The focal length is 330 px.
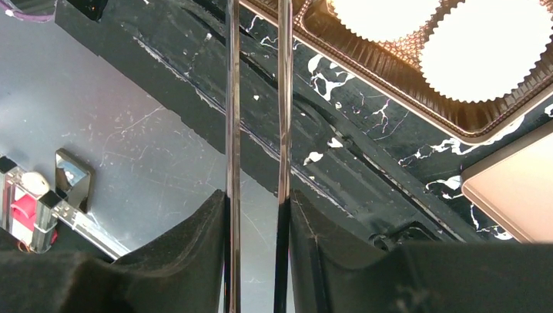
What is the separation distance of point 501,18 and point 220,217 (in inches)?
8.82

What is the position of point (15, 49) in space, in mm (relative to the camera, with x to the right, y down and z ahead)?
(-358, -147, 436)

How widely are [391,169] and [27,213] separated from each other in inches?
29.72

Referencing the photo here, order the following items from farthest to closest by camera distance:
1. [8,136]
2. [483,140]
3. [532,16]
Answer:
[8,136]
[483,140]
[532,16]

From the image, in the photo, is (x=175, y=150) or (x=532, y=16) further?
(x=175, y=150)

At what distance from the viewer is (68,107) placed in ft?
1.536

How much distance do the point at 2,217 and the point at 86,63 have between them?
586mm

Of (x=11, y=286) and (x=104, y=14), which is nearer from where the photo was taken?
(x=11, y=286)

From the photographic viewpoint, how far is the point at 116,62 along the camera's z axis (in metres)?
0.387

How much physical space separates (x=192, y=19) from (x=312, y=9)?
14.1cm

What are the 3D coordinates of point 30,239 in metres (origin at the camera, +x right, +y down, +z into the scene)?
(-0.582, 0.196, 0.761)

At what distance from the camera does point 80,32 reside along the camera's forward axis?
38.0cm

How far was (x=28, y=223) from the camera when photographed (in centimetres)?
72.3

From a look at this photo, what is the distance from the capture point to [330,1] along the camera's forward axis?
243 millimetres

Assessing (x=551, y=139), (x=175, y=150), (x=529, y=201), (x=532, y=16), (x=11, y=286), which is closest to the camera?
(x=11, y=286)

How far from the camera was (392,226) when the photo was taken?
0.394 meters

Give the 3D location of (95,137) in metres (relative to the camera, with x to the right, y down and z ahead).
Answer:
(-0.271, -0.028, 0.485)

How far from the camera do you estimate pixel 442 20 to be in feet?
0.760

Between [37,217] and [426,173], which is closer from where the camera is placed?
[426,173]

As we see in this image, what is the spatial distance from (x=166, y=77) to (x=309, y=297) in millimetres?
353

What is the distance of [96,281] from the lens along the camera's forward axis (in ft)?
0.109

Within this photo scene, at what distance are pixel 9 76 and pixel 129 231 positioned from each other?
1.050ft

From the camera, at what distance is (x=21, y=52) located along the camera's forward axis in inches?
17.13
